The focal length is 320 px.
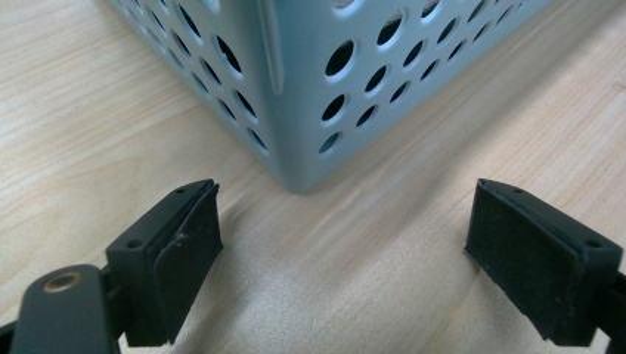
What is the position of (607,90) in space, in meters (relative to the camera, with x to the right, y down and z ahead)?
(0.125, -0.037, 0.135)

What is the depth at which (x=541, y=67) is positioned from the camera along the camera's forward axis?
14.1 centimetres

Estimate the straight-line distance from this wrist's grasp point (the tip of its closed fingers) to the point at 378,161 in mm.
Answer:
20

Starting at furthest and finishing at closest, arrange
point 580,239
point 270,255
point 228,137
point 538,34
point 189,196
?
point 538,34
point 228,137
point 270,255
point 189,196
point 580,239

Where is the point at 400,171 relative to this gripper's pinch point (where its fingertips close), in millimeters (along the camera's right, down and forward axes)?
(22, -9, 2)

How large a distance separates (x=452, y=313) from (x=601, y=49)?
0.478 feet

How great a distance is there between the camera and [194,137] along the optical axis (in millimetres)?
122

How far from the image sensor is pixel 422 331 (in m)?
0.09

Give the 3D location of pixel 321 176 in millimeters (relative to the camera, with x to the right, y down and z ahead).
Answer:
(3, 0, 108)

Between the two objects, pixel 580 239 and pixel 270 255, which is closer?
pixel 580 239

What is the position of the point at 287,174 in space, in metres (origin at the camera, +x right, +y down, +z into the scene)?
(-0.008, -0.001, 0.098)

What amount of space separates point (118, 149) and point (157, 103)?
2.4cm

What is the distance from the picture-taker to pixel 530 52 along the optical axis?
146 mm

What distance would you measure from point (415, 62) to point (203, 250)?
7.8 centimetres

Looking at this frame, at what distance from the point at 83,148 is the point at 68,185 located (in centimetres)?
1.6

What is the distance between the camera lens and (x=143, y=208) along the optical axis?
107 millimetres

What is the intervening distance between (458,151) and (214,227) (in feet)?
0.30

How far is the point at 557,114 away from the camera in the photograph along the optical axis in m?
0.13

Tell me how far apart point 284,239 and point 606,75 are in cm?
15.6

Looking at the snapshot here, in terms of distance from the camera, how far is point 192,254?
74 millimetres

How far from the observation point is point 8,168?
0.376 ft

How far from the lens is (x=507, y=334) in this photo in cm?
9.0

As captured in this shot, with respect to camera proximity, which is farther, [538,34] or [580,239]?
[538,34]

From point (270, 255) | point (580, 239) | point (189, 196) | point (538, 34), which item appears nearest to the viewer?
point (580, 239)

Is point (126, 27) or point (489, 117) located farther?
point (126, 27)

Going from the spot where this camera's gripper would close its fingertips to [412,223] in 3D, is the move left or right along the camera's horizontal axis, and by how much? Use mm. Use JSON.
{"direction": "right", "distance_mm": 23}

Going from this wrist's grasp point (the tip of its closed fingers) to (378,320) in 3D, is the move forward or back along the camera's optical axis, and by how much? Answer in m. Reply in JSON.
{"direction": "back", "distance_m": 0.022}
